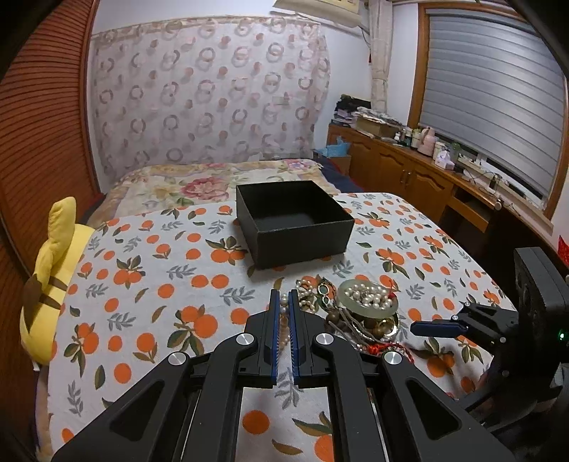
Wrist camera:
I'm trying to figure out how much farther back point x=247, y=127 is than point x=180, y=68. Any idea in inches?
23.2 inches
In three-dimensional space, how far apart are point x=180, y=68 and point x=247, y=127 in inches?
35.6 inches
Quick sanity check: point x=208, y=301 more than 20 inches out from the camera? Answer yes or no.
no
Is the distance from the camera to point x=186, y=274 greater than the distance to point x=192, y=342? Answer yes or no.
yes
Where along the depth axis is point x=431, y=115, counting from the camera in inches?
54.6 inches
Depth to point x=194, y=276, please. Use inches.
9.5 inches
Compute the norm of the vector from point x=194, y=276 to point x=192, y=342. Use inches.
3.4 inches
